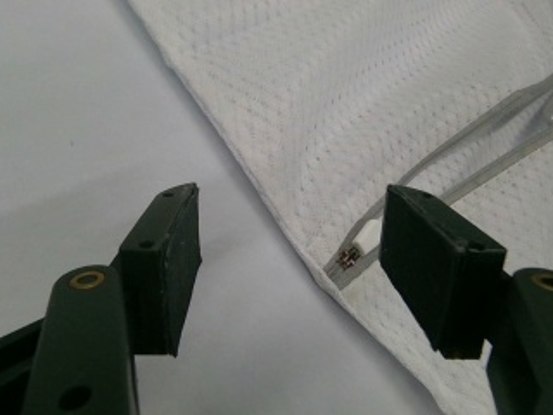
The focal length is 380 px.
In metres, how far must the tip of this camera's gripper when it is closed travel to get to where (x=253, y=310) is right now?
0.046

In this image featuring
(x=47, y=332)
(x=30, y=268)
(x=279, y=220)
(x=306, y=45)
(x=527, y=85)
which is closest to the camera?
(x=47, y=332)

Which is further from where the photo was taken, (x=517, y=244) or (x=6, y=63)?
(x=517, y=244)

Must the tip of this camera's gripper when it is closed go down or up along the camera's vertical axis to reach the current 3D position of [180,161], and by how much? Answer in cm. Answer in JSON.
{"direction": "up", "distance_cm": 2.0}

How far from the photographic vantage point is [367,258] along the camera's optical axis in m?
0.160

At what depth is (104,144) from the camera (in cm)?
13.8

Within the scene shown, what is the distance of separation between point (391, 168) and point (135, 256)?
140mm

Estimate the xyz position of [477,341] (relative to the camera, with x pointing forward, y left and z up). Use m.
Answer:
(0.080, -0.042, -0.028)

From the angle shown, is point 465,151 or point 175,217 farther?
point 465,151

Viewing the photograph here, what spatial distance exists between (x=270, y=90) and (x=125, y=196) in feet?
0.257

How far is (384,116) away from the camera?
0.191 m

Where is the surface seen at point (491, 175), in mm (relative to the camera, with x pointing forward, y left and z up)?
(203, -113, 17)

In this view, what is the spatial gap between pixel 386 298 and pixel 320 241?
37mm

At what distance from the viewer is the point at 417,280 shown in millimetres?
90

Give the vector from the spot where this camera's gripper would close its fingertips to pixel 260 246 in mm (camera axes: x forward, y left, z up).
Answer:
(35, 10, -13)

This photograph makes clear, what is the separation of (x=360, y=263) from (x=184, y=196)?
0.090m

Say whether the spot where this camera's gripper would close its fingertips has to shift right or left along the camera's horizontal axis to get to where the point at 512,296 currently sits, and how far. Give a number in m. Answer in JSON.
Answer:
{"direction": "right", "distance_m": 0.040}

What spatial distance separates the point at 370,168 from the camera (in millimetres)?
177

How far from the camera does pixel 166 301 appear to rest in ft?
0.237

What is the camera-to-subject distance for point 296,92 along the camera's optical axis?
0.173 metres

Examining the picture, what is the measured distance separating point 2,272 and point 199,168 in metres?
0.076

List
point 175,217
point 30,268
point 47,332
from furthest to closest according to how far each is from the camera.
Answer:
point 30,268
point 175,217
point 47,332

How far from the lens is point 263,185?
154 millimetres

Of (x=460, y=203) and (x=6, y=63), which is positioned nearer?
(x=6, y=63)

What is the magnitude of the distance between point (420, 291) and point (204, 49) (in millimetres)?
134

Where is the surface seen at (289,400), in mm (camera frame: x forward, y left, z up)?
(132, -4, -68)

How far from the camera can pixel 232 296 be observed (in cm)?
13.7
